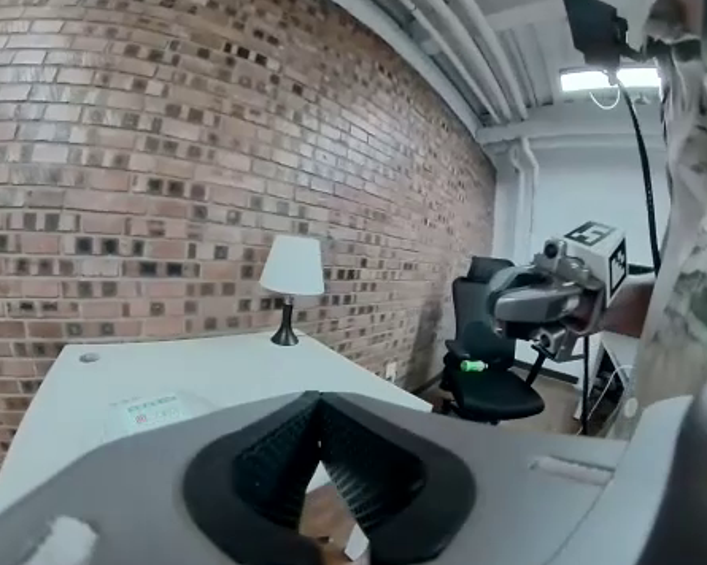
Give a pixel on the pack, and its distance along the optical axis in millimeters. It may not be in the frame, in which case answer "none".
[150, 413], 269 millimetres
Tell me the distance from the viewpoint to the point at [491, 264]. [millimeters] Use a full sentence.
The point at [491, 264] sits 1477 millimetres from the camera.
